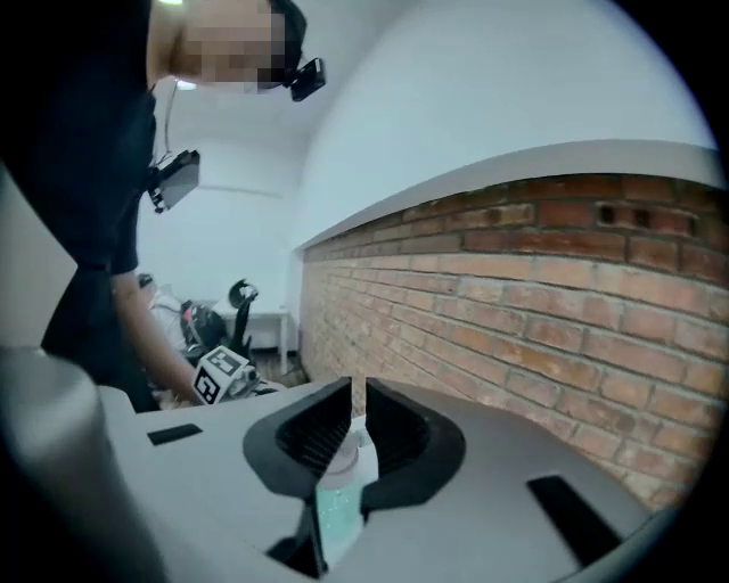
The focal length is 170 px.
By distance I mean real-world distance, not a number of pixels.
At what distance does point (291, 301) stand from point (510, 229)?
2.25m

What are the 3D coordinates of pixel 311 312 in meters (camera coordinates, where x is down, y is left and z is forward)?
(0.165, 0.459, 1.623)

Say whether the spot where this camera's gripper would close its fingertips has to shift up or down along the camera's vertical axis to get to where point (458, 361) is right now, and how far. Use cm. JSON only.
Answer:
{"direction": "down", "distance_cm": 11.6}

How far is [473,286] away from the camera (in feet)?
1.22

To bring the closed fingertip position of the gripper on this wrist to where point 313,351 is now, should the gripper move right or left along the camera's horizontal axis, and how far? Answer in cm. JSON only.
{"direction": "left", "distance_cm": 40.8}

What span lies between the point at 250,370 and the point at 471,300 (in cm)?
49.1

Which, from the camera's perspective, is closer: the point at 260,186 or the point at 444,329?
the point at 444,329

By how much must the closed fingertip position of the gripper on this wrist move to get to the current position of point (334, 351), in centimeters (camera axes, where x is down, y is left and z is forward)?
(31.1, 15.4, 97.8)

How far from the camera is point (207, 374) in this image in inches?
7.63

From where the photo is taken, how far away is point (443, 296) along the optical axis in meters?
0.44

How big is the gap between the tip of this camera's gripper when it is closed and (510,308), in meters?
0.38

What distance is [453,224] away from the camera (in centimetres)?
41.5

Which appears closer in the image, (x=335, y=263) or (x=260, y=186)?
(x=335, y=263)

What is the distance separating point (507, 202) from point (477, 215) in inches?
3.10

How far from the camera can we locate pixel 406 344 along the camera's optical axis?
1.827 ft

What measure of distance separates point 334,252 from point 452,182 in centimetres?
94.1

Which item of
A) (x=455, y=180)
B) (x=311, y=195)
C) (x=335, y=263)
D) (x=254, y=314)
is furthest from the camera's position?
(x=254, y=314)

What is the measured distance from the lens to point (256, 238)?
1.91 m

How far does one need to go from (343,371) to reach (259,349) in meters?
1.76

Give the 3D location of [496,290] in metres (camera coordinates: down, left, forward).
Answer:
(-0.010, -0.304, 0.322)

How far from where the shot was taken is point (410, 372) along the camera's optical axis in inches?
20.76

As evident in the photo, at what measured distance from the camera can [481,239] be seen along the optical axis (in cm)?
35.1

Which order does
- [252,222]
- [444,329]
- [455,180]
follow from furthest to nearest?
[252,222] → [444,329] → [455,180]

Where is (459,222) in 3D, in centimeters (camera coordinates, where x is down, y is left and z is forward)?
(-19.5, -26.8, 40.0)

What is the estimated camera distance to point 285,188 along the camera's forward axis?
6.408ft

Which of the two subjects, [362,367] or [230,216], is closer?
[362,367]

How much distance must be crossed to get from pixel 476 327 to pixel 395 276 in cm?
33.2
